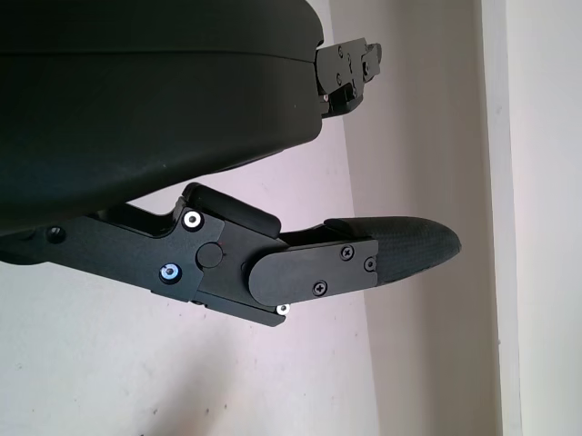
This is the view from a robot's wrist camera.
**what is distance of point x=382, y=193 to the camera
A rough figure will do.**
55 centimeters.

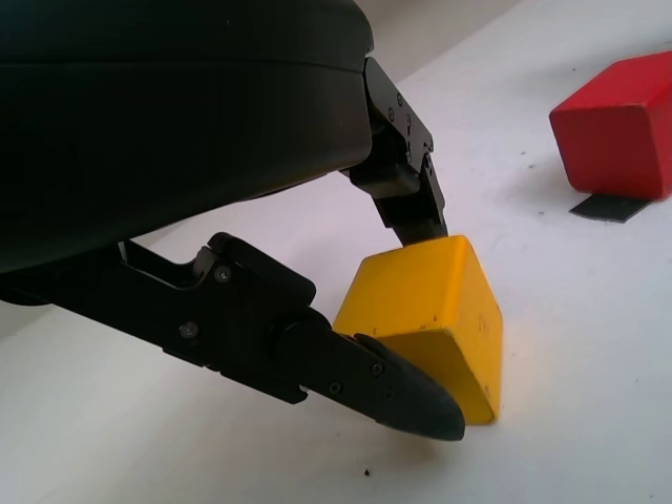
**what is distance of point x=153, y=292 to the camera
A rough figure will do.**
8 centimeters.

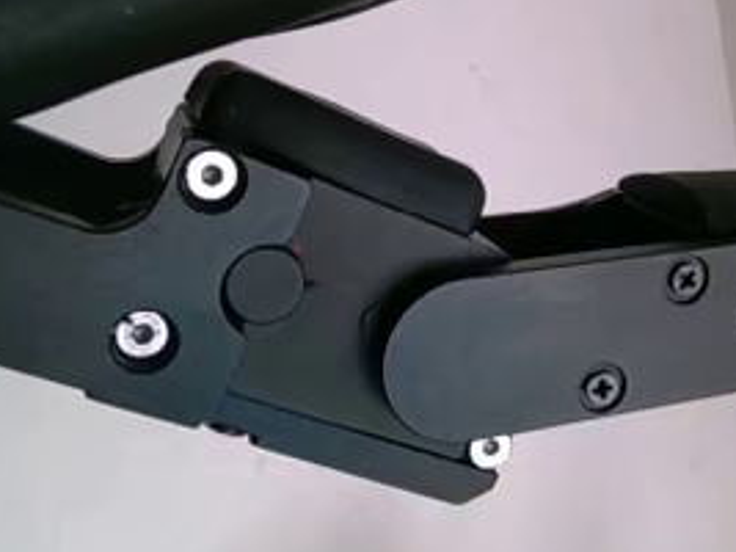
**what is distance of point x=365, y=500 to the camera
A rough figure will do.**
30 centimeters.

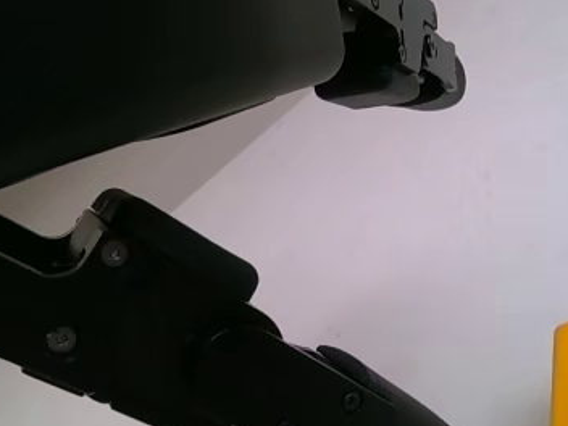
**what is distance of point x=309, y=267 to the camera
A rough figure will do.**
39 centimeters.

